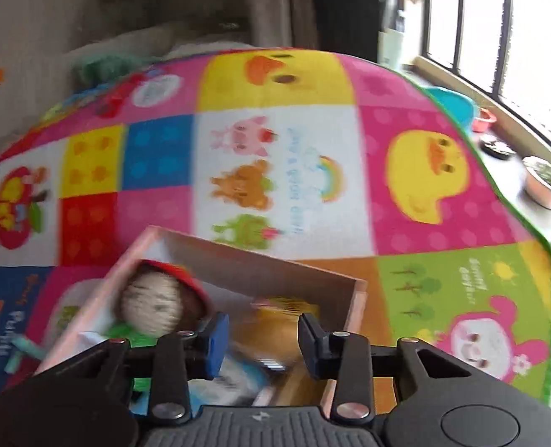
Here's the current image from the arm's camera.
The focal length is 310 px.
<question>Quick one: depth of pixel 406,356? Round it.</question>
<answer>0.08 m</answer>
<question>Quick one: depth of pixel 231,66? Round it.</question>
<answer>0.41 m</answer>
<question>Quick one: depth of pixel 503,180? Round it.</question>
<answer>1.37 m</answer>
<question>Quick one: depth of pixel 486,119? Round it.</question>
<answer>1.76 m</answer>
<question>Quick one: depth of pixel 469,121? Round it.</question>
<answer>0.84 m</answer>
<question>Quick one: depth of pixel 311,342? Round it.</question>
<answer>0.10 m</answer>
